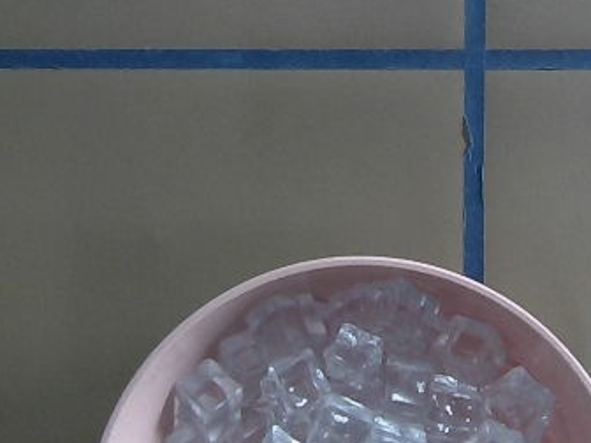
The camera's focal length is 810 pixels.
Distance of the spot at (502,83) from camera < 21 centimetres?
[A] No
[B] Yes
A

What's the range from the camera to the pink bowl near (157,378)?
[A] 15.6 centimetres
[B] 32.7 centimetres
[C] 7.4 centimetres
B

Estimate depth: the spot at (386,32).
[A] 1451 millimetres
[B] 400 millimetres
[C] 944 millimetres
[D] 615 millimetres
B

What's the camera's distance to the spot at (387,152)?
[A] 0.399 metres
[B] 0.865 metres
A

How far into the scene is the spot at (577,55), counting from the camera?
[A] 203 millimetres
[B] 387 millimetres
B

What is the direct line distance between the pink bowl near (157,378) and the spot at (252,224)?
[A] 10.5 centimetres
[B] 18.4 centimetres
A

